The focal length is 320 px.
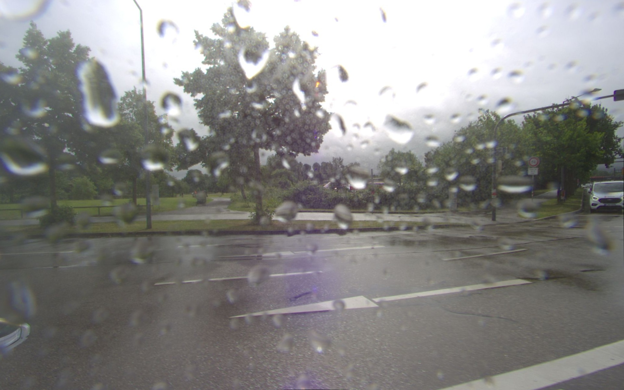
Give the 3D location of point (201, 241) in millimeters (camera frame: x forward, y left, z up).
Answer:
(10690, 3708, -1322)

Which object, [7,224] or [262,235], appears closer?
[262,235]

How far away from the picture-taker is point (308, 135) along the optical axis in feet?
49.5

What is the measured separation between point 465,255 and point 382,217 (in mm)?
10959

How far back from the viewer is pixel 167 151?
77.9ft

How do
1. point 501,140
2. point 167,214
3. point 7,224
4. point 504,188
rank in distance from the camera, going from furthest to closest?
point 504,188 → point 501,140 → point 167,214 → point 7,224

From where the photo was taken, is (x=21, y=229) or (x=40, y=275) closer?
(x=40, y=275)

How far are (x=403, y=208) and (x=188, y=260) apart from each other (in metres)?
20.5

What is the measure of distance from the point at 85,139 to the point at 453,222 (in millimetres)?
18457

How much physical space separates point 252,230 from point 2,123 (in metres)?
12.0

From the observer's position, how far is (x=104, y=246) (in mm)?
10010

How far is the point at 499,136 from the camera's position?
91.2 feet

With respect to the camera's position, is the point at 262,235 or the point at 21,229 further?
the point at 21,229

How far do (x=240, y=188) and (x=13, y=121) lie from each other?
32.8 meters

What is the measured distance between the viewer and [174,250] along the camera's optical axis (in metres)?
9.25

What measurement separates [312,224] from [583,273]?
36.0 feet

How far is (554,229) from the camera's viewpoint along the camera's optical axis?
13105mm

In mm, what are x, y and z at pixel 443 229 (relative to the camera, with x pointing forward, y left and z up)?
(14389, -5932, -1241)

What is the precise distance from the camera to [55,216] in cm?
1530

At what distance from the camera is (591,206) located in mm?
21202

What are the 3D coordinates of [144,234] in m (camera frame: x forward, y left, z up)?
(13.45, 7.08, -1.35)

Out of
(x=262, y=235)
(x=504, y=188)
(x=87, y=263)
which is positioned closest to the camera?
(x=87, y=263)

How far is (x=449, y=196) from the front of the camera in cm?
2677
